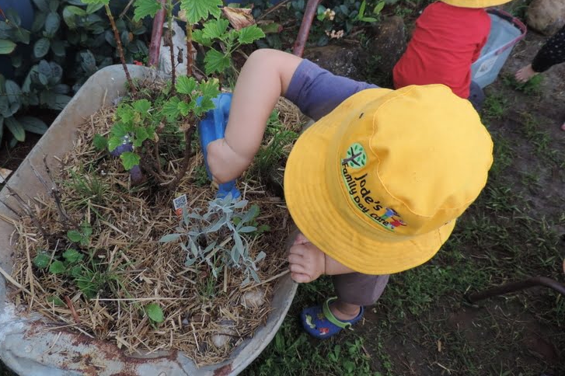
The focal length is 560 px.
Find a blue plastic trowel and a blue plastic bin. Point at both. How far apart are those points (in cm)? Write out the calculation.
Blue plastic trowel: at (217, 133), depth ≈ 95.7 cm
Blue plastic bin: at (497, 46), depth ≈ 173.6 cm
Difference across the image ≈ 87.3 cm
Depth difference = 173.6 − 95.7 = 77.9 cm
Straight-line distance = √(difference across the image² + depth difference²) = √(87.3² + 77.9²) = 117.0 cm
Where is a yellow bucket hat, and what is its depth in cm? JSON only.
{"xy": [387, 176], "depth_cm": 67.8}
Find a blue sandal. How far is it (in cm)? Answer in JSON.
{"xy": [326, 321], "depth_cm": 119.1}
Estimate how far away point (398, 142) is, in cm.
67.4
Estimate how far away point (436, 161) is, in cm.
67.0
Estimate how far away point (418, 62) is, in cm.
146.7
